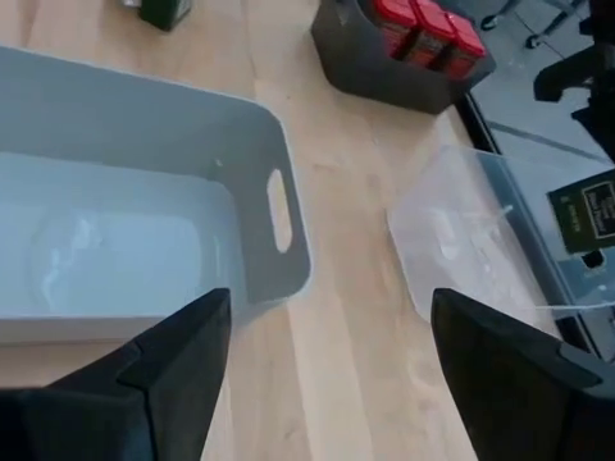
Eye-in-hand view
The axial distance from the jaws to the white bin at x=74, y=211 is 16 centimeters.
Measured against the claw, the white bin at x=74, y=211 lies left.
